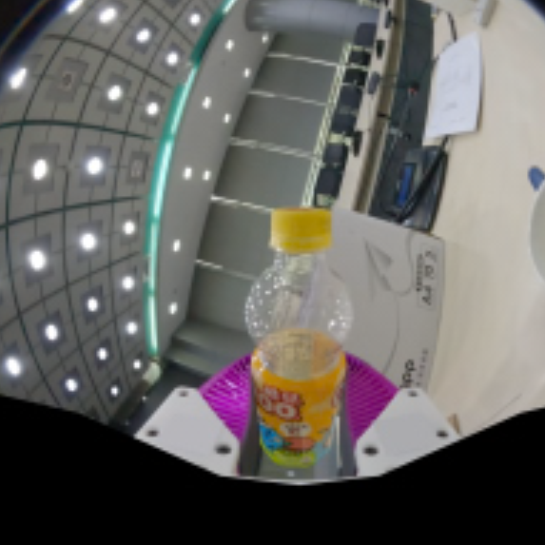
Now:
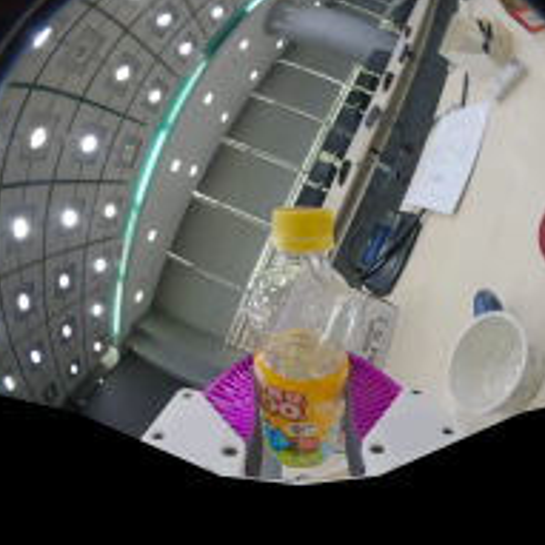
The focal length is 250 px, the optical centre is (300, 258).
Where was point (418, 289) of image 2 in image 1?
[461, 216]
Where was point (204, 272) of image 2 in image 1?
[235, 273]
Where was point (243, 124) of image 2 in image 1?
[248, 121]
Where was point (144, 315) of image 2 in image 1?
[181, 326]
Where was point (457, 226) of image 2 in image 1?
[484, 140]
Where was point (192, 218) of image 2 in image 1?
[215, 222]
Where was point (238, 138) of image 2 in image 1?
[245, 136]
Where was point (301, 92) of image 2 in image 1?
[297, 81]
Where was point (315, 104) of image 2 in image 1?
[314, 89]
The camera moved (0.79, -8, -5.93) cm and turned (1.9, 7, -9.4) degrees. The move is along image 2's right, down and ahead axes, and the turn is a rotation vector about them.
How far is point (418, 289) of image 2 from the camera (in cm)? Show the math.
In image 1: (461, 216)
Lens distortion: too large to triangulate
Estimated depth: about 45.8 cm
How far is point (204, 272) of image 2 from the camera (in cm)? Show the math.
In image 1: (235, 273)
Lens distortion: small
Corrected for the turn = (235, 273) rotated by (-1.9, -7, 9.4) degrees = (199, 268)
Parallax in x = 199 - 204 = -5 px, too small to triangulate
Estimated depth: about 499.5 cm
